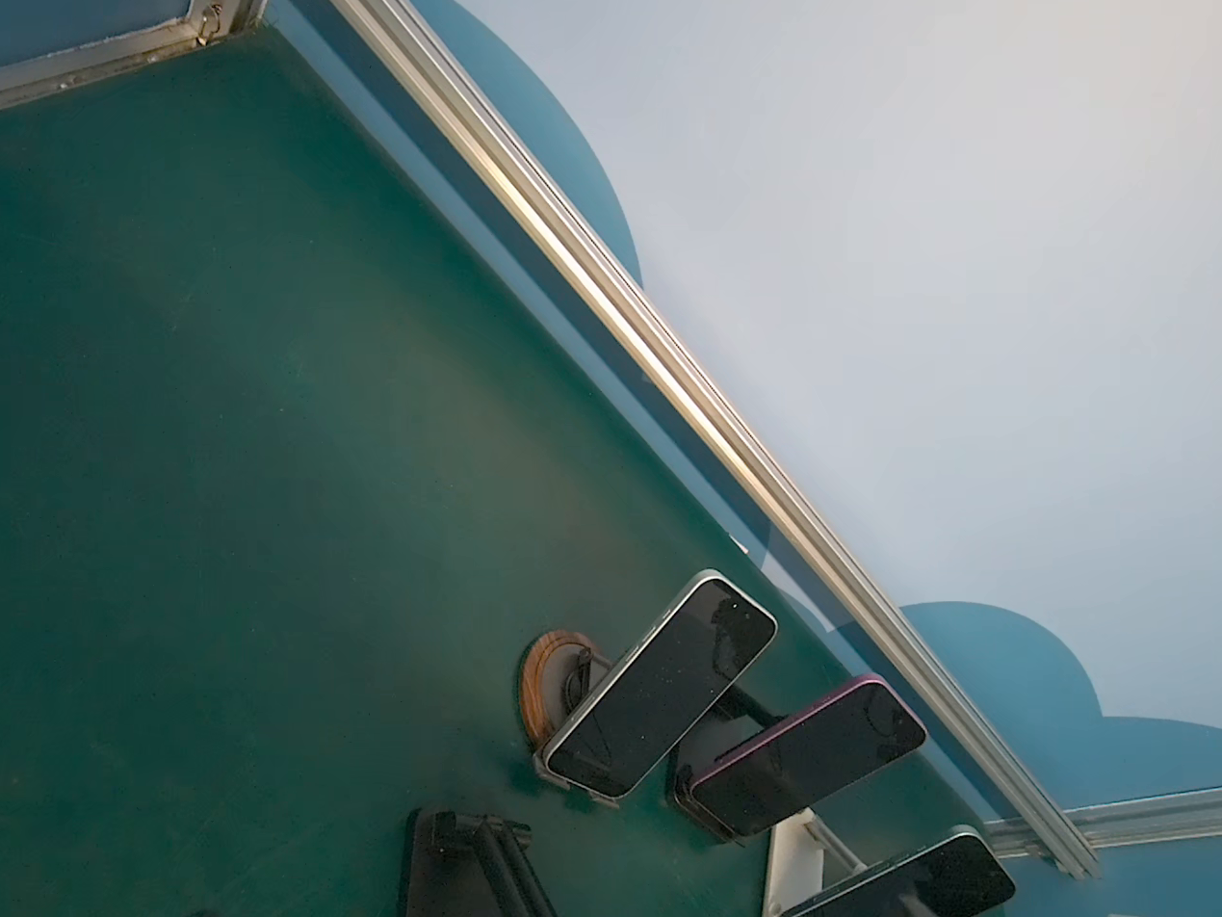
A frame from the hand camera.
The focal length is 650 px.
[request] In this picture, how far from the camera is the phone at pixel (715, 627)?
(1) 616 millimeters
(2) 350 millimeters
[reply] 2
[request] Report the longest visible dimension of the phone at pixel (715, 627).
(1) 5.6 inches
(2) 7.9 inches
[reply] 1
